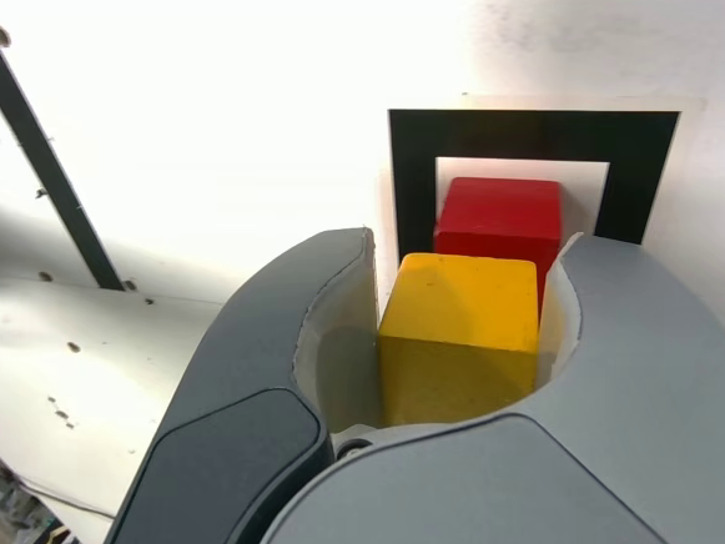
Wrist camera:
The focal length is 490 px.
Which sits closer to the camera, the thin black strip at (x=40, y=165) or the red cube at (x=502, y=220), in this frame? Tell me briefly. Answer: Looks like the red cube.
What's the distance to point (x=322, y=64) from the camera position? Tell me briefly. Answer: 17.7 centimetres from the camera.
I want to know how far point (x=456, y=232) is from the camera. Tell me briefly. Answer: Looks like 15.8 centimetres.
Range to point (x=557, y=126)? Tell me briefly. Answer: Roughly 16.7 centimetres.
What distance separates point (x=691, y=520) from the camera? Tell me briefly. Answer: I'd estimate 4.9 centimetres.
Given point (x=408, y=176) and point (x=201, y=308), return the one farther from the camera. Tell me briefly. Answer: Point (x=201, y=308), by depth.
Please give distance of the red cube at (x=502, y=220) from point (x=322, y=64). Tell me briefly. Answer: ~8.6 centimetres
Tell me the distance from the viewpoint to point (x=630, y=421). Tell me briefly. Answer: Close to 6.0 centimetres.
